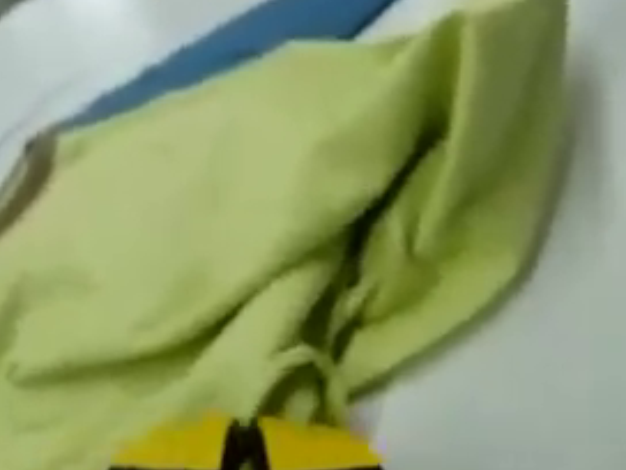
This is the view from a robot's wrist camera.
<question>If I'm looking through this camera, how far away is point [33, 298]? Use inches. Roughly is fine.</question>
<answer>8 inches</answer>
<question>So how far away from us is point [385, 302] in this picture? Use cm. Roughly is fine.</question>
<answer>16 centimeters</answer>
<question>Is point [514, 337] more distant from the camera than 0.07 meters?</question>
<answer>yes</answer>
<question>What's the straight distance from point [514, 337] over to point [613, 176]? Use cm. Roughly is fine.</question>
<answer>9 centimeters</answer>
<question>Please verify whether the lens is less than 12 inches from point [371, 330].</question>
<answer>yes</answer>
